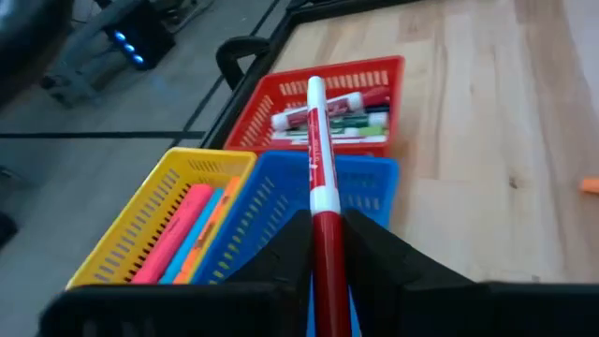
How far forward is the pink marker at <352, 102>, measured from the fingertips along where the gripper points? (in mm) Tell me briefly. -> Approximately 204 mm.
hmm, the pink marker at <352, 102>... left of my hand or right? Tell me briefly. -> Right.
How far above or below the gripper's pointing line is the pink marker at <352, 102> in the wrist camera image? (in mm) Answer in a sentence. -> Nudge it 18 mm up.
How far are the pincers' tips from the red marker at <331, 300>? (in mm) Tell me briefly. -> Looks like 33 mm.
